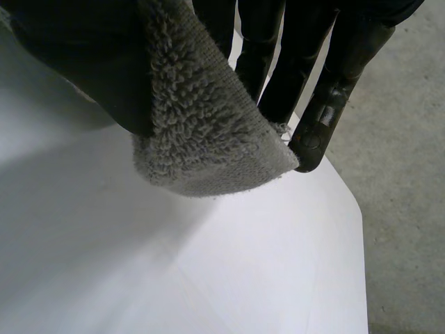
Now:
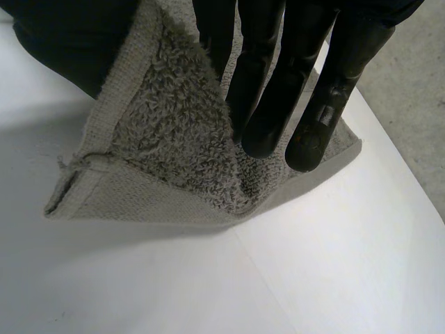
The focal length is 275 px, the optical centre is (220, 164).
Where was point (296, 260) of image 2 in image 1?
[214, 251]
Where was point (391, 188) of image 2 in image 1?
[309, 178]
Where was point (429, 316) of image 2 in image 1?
[338, 281]
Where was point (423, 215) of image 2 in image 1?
[338, 198]
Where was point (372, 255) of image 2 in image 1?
[288, 238]
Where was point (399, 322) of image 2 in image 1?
[311, 290]
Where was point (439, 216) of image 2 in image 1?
[353, 197]
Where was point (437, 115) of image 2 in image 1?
[343, 112]
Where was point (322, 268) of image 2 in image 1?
[239, 256]
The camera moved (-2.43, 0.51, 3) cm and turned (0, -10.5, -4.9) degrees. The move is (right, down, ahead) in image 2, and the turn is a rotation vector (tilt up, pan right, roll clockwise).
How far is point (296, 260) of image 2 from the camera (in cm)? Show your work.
Same point in image 1: (214, 251)
Lens distortion: small
Corrected for the turn = (214, 251) rotated by (0, 10.5, 4.9) degrees = (257, 253)
Disparity in x = 257 − 296 = -39 px
Pixels from centre = 257 − 220 = 37 px
Depth = (focal length × move right − pixels from centre × move ahead) / disparity = (275 × (-2.43) − 37 × 3) / (-39) = (-668.25 − 111) / (-39) = -779.25 / (-39) = 20.0 cm
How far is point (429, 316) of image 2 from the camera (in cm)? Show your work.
Same point in image 1: (338, 281)
Lens distortion: small
Corrected for the turn = (338, 281) rotated by (0, 10.5, 4.9) degrees = (391, 306)
Disparity in x = 391 − 429 = -38 px
Pixels from centre = 391 − 220 = 171 px
Depth = (focal length × move right − pixels from centre × move ahead) / disparity = (275 × (-2.43) − 171 × 3) / (-38) = (-668.25 − 513) / (-38) = -1181.25 / (-38) = 31.1 cm
